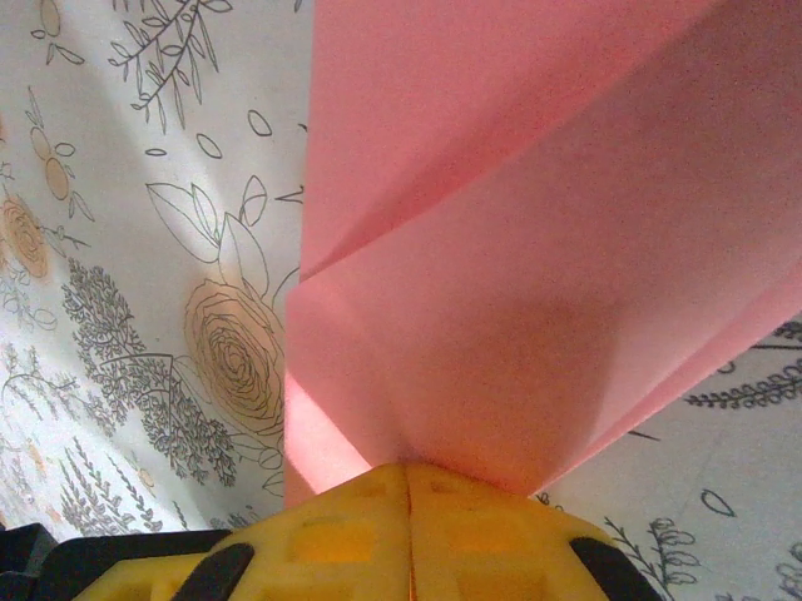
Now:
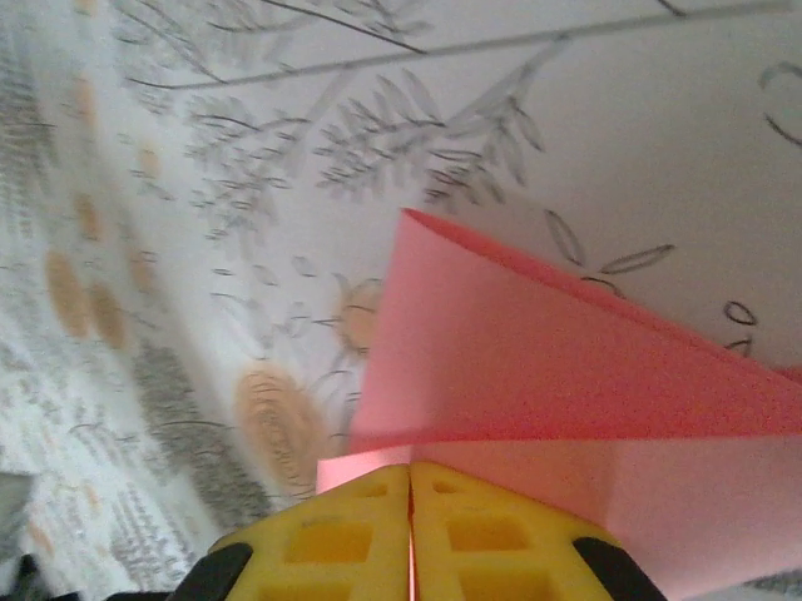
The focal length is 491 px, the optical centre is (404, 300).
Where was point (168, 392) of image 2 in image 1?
[105, 323]
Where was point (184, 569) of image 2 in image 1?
[144, 529]
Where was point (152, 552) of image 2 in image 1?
[106, 512]
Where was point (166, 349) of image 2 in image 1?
[97, 269]
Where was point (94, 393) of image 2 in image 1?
[25, 337]
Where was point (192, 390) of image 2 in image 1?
[132, 315]
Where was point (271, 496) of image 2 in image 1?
[232, 435]
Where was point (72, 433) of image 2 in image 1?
[7, 387]
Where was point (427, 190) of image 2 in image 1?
out of view
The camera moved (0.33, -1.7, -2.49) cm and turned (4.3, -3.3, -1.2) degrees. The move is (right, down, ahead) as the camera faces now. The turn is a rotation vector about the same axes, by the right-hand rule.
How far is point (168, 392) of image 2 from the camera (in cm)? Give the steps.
Match in image 1: (105, 323)
Lens distortion: small
Corrected for the turn = (105, 323) rotated by (-4.3, 3.3, 1.2) degrees = (140, 353)
Shift in y = 353 − 392 = -39 px
Pixels from centre = 353 − 300 = 53 px
Depth = (focal length × move down − pixels from centre × move ahead) ÷ shift = (491 × (-1.7) − 53 × (-2.49)) ÷ (-39) = (-834.7 − (-131.97)) ÷ (-39) = -702.73 ÷ (-39) = 18.0 cm
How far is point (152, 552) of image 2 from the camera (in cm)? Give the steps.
Match in image 1: (106, 512)
Lens distortion: small
Corrected for the turn = (106, 512) rotated by (-4.3, 3.3, 1.2) degrees = (129, 543)
Shift in x = 129 − 152 = -23 px
Pixels from centre = 129 − 404 = -275 px
Depth = (focal length × move right − pixels from centre × move ahead) ÷ shift = (491 × 0.33 − (-275) × (-2.49)) ÷ (-23) = (162.03 − 684.75) ÷ (-23) = -522.72 ÷ (-23) = 22.7 cm
